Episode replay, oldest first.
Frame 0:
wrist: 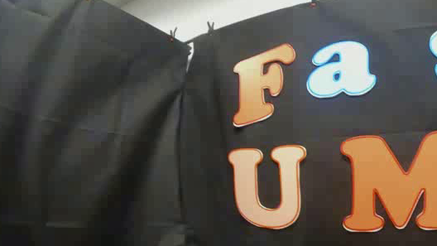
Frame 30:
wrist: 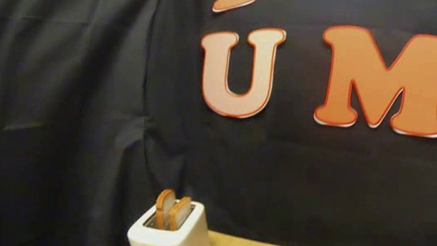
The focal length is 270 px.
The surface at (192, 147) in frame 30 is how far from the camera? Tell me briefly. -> Looks like 95.3 cm.
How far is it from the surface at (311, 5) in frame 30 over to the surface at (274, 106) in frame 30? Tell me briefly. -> About 35.9 cm.
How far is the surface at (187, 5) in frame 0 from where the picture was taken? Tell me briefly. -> 167.6 cm or so.
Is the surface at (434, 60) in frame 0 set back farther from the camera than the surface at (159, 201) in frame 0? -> no
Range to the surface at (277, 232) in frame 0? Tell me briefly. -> Depth: 76.8 cm.
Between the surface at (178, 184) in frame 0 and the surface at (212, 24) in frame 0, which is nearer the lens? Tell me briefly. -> It looks like the surface at (178, 184) in frame 0 is nearer.
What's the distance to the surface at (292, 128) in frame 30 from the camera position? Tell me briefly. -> I'd say 73.1 cm.
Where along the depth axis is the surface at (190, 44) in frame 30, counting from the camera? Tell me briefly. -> The surface at (190, 44) in frame 30 sits about 94.8 cm away.
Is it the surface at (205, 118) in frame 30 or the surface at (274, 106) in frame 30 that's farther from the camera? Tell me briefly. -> The surface at (205, 118) in frame 30, it's more distant.
